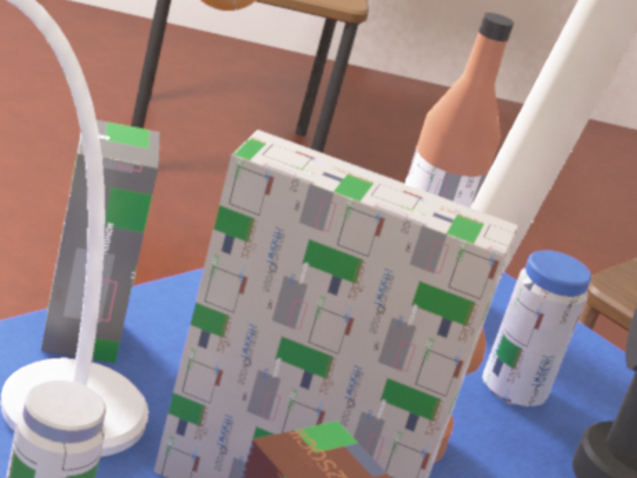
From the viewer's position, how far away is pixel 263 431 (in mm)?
1075

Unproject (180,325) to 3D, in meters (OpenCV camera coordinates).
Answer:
(-0.128, 0.080, 1.318)

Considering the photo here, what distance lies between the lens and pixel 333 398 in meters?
1.044

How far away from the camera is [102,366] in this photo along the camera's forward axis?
1.198 meters

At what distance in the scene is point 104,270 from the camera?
119.1 centimetres

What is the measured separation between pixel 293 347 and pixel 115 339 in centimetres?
24.4

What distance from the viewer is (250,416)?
1073 millimetres

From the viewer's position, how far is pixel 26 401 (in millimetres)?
974

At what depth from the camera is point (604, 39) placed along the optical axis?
0.999 meters

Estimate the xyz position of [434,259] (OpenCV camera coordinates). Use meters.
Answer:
(0.079, 0.014, 0.976)

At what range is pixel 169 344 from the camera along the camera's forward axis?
128.5 cm

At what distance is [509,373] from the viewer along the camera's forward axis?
132.4 cm

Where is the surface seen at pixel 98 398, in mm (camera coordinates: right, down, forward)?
(-154, 112, 996)
